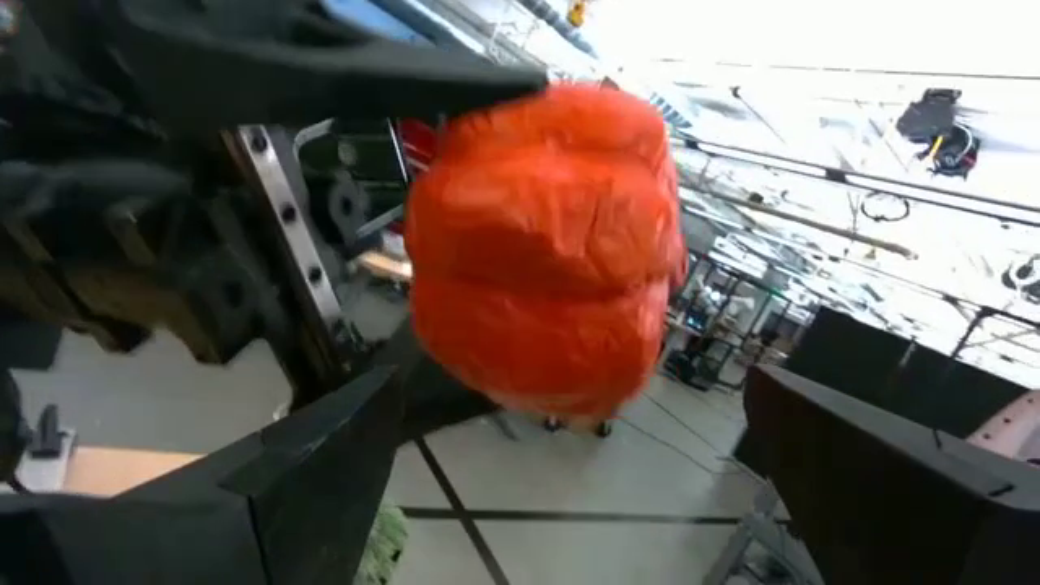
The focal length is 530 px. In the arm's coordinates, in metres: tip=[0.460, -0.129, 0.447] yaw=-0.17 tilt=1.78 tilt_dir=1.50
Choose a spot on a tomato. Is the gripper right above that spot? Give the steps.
Tomato: pixel (545, 252)
Where the gripper would land: (572, 384)
Error right in the image ≈ -0.017 m
Error up in the image ≈ -0.001 m
Image right, in the arm's axes = (cos(yaw), sin(yaw)) = (cos(-0.17), sin(-0.17)) = (0.986, -0.169)
Image up, in the arm's axes = (-sin(yaw), cos(yaw)) = (0.169, 0.986)
Move = error right · image right + error up · image up = -0.017 · (0.986, -0.169) + (-0.001) · (0.169, 0.986) = (-0.017, 0.002) m
New position = tip + move = (0.460, -0.129) + (-0.017, 0.002) = (0.443, -0.127) m
Distance to move = √((-0.017)² + 0.002²) = 0.017 m
Lined up (within 0.02 m)? 0.017 < 0.02, so yes
